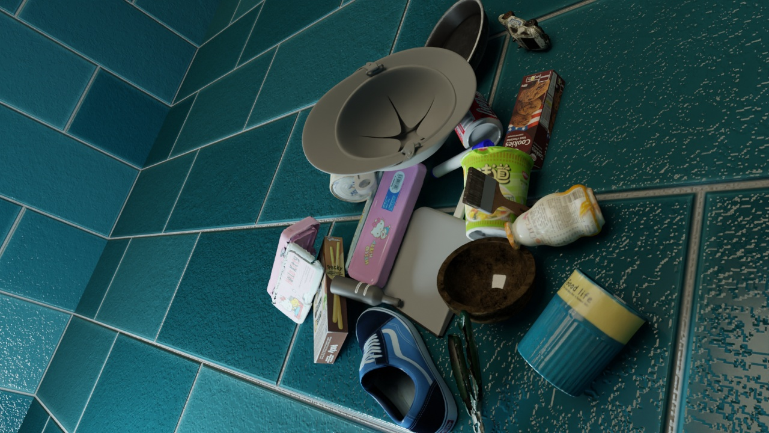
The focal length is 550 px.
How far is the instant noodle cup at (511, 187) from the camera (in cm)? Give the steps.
Edges: (497, 146), (497, 236)
Actual size ≈ 12.1 cm
Apparent size = 236 − 146 = 90 px
Depth = focal length × actual size ÷ apparent size = 550 × 12.1 ÷ 90 = 73.9 cm
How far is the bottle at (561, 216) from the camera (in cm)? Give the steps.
Edges: (507, 237), (599, 205)
Actual size ≈ 11.5 cm
Apparent size = √((599 − 507)² + (237 − 205)²) = 97 px
Depth = focal length × actual size ÷ apparent size = 550 × 11.5 ÷ 97 = 65.2 cm
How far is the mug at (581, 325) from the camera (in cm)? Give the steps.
Edges: (612, 294), (544, 379)
Actual size ≈ 11.5 cm
Apparent size = √((612 − 544)² + (379 − 294)²) = 109 px
Depth = focal length × actual size ÷ apparent size = 550 × 11.5 ÷ 109 = 58.0 cm
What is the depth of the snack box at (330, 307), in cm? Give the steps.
Edges: (330, 236), (330, 363)
Actual size ≈ 21.3 cm
Apparent size = 363 − 236 = 127 px
Depth = focal length × actual size ÷ apparent size = 550 × 21.3 ÷ 127 = 92.2 cm
